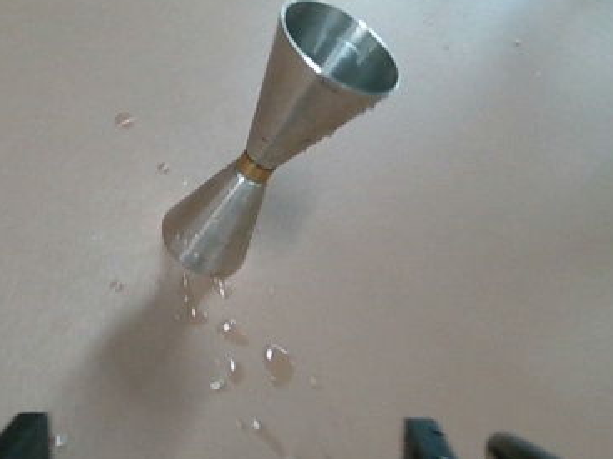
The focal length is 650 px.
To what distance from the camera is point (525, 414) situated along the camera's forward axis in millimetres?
340

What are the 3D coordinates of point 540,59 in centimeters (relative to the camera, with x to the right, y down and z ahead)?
(24.1, -17.7, 67.7)

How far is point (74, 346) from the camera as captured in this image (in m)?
0.236

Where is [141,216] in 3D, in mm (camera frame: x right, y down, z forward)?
(-75, -6, 288)

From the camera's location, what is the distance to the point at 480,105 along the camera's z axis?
1.757 ft

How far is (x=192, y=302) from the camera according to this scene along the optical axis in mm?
274

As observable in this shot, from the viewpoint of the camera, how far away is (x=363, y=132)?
422 mm

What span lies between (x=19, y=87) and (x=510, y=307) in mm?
294

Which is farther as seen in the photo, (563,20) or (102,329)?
(563,20)

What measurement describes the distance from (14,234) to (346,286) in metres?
0.159

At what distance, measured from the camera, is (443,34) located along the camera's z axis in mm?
588

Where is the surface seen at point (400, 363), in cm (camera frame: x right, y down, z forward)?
(4.4, 6.4, 31.6)

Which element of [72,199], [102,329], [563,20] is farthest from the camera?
[563,20]

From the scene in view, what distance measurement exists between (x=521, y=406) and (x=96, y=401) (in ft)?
0.722

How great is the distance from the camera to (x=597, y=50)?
0.797 m

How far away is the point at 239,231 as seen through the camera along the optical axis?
284mm

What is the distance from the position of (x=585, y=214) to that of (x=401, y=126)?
173 mm

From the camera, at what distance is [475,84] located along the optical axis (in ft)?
1.828

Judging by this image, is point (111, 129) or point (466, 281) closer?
point (111, 129)

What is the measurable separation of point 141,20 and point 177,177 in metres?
0.119

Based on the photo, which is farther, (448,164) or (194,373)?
(448,164)

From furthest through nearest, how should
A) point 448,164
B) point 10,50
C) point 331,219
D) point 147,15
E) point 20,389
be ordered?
1. point 448,164
2. point 147,15
3. point 331,219
4. point 10,50
5. point 20,389

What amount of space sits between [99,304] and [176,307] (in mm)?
33
